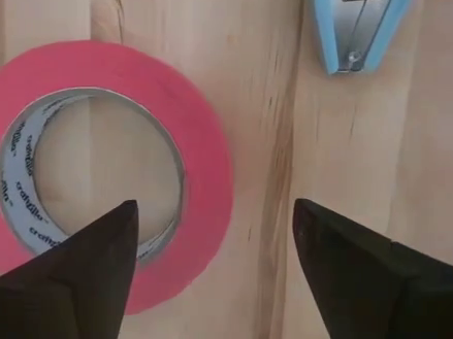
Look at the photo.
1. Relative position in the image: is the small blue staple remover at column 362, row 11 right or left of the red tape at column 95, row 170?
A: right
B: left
A
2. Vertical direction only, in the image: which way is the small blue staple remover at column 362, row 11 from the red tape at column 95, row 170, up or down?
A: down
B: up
B
